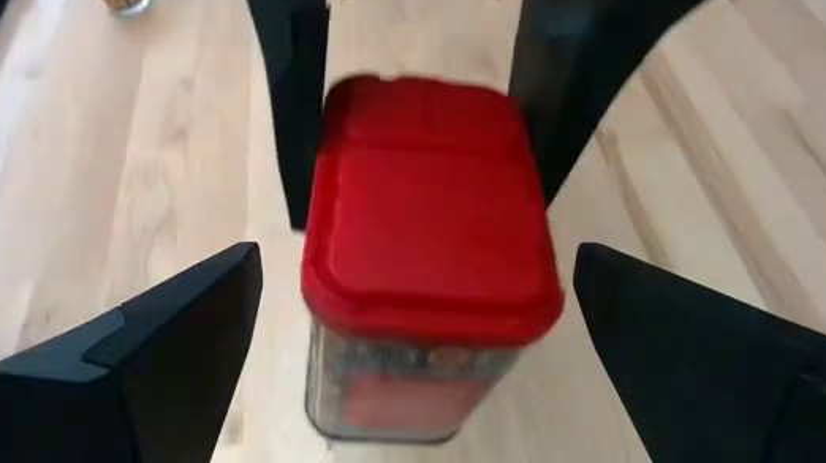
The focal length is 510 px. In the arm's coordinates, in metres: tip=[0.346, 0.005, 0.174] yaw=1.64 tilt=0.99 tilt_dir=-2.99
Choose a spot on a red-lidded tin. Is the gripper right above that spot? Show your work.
Red-lidded tin: at (432, 286)
Going straight down, the gripper lands at: (418, 272)
Gap right in the picture ≈ 0.002 m
Gap up in the picture ≈ -0.013 m
Picture right, in the arm's axes = (cos(yaw), sin(yaw)) = (cos(1.64), sin(1.64)) = (-0.069, 0.998)
Picture up, in the arm's axes = (-sin(yaw), cos(yaw)) = (-0.998, -0.069)
Move = gap right × picture right + gap up × picture up = 0.002 × (-0.069, 0.998) + (-0.013) × (-0.998, -0.069) = (0.013, 0.003) m
Goal = tip + move = (0.346, 0.005) + (0.013, 0.003) = (0.359, 0.008) m
Distance to move = √(0.013² + 0.003²) = 0.013 m
Lined up (within 0.02 m)? 0.013 < 0.02, so yes
